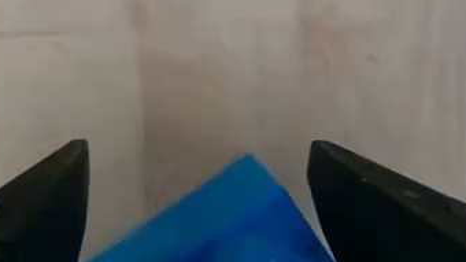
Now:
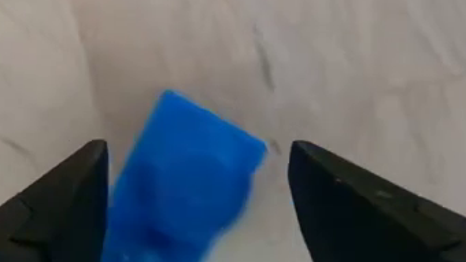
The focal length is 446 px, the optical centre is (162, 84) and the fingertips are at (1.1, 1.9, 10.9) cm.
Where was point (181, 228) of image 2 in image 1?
out of view
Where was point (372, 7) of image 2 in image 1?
out of view
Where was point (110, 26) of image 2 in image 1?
[177, 89]
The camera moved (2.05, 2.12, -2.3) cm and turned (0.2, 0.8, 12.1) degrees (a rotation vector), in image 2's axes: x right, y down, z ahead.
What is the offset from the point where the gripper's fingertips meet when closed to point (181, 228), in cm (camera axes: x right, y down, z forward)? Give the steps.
Same point in image 1: out of view, so can't triangulate
Depth ≈ 12.5 cm
Right of the camera = (x − centre x) × depth / focal length = (181 − 162) × 12.5 / 446 = 0.5 cm
Down from the camera = (y − centre y) × depth / focal length = (228 − 84) × 12.5 / 446 = 4.0 cm
From the fingertips = (right, down, depth) − fingertips = (0.5, 4.0, 12.5) − (1.1, 1.9, 10.9) = (-0.6, 2.1, 1.6) cm
Is that point where the fingertips would close? no
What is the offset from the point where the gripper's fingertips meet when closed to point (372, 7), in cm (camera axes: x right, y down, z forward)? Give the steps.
Same point in image 1: out of view, so can't triangulate
Depth ≈ 14.8 cm
Right of the camera = (x − centre x) × depth / focal length = (372 − 162) × 14.8 / 446 = 7.0 cm
Down from the camera = (y − centre y) × depth / focal length = (7 − 84) × 14.8 / 446 = -2.6 cm
From the fingertips = (right, down, depth) − fingertips = (7.0, -2.6, 14.8) − (1.1, 1.9, 10.9) = (5.9, -4.5, 3.9) cm
Is that point where the fingertips would close? no
